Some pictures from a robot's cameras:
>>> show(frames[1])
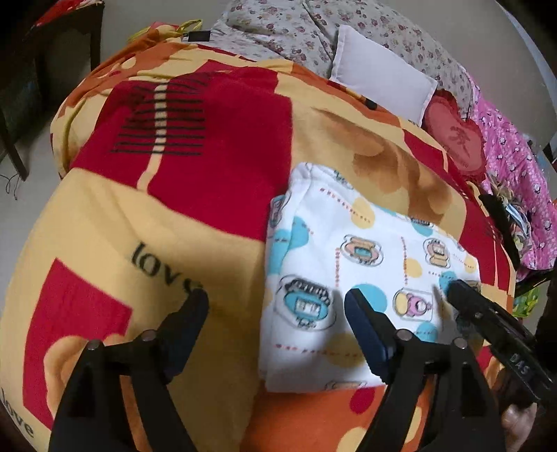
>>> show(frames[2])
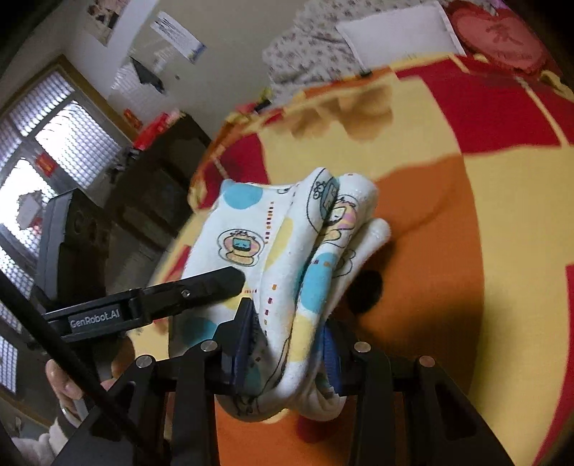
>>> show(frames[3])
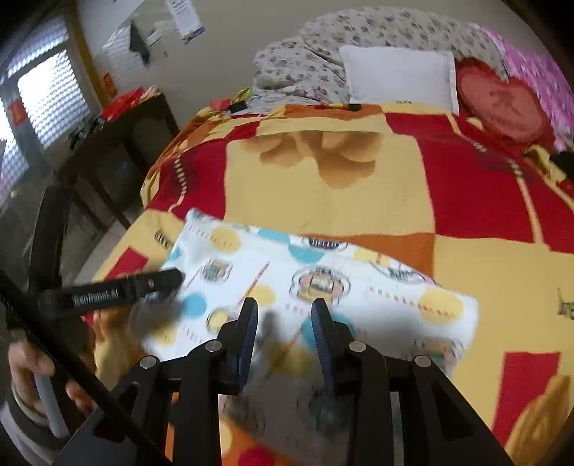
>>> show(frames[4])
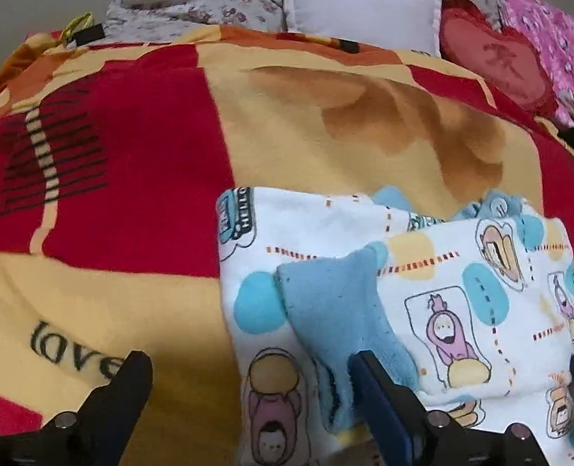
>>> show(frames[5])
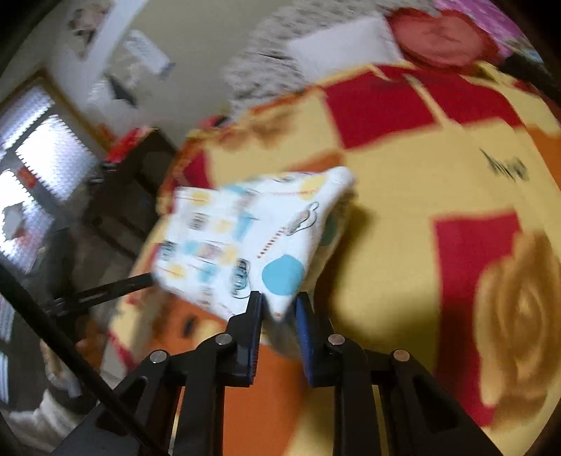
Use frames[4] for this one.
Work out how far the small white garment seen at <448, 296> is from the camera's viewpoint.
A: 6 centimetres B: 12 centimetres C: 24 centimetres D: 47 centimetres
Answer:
B
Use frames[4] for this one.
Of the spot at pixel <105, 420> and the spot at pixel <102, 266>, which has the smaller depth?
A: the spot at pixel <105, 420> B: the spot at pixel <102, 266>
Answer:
A
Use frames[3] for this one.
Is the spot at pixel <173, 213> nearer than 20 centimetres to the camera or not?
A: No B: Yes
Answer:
A
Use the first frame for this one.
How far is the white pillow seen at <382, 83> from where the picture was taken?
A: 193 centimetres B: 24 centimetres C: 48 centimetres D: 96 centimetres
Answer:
C
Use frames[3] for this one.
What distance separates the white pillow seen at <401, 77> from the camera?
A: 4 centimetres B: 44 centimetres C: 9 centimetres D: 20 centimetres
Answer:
B
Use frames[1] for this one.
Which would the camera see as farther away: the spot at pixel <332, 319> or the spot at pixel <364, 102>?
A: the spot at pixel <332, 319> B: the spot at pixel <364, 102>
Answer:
B
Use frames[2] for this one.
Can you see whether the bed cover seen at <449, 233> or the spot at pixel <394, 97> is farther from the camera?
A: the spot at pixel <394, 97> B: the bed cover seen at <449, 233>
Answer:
A
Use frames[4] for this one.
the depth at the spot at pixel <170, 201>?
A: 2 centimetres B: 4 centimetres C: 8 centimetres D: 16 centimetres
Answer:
D
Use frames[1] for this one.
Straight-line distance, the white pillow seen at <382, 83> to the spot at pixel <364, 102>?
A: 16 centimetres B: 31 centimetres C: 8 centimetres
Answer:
B
